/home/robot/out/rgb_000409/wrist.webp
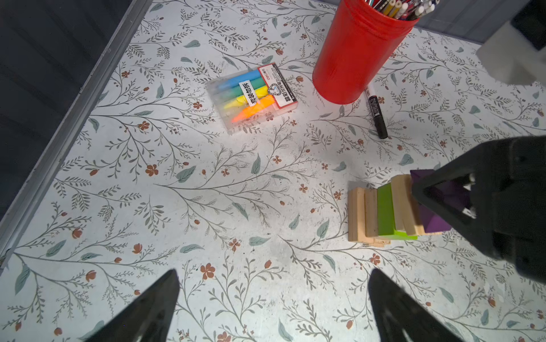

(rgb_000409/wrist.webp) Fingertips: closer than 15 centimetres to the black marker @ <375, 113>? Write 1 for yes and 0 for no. 0
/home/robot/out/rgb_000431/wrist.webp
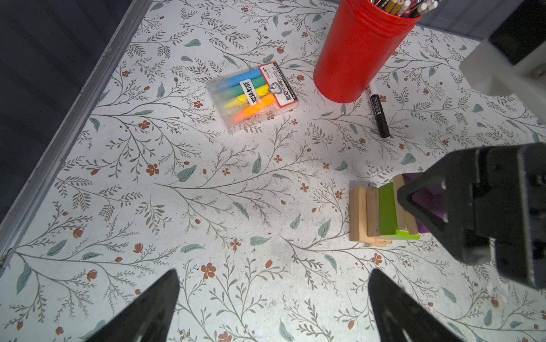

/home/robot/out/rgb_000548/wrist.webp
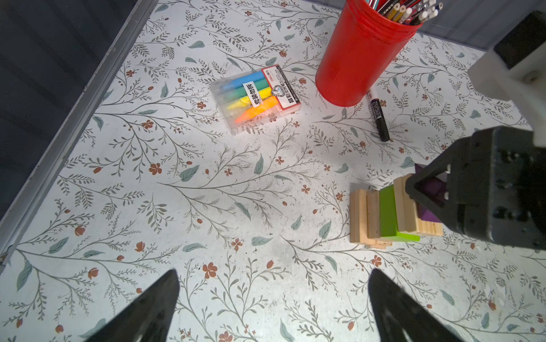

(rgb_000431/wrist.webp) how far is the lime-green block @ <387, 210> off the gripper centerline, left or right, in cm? 14.3 centimetres right
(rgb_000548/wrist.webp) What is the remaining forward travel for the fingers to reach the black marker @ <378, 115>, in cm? 31.2 centimetres
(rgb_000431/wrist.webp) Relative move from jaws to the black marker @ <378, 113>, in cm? 20.4 centimetres right, 1.7 centimetres up, 30.7 centimetres forward
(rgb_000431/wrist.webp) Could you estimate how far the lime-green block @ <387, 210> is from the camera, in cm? 23.7 centimetres
